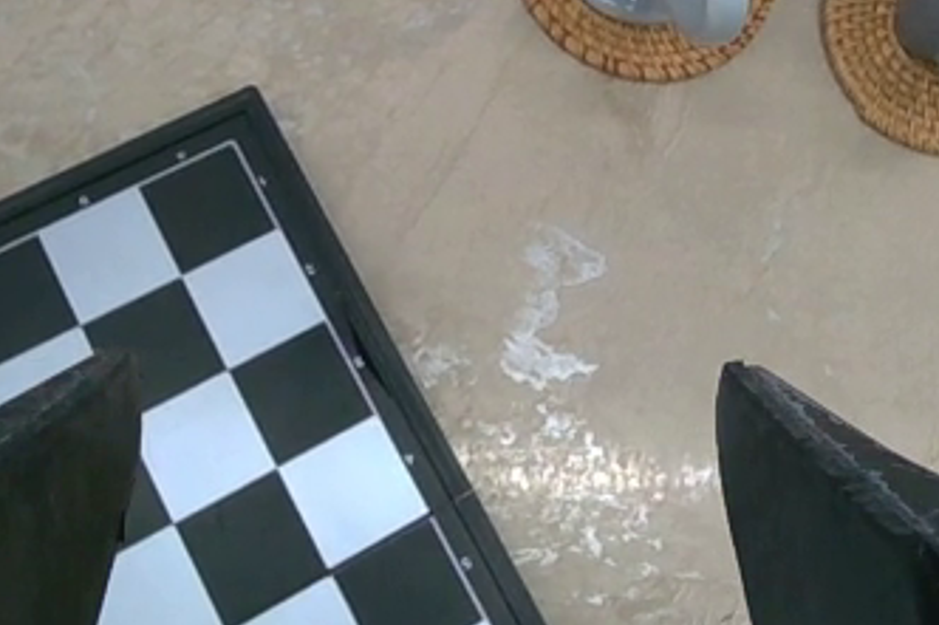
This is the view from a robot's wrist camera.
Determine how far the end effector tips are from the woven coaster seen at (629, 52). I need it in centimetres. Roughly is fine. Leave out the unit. 29
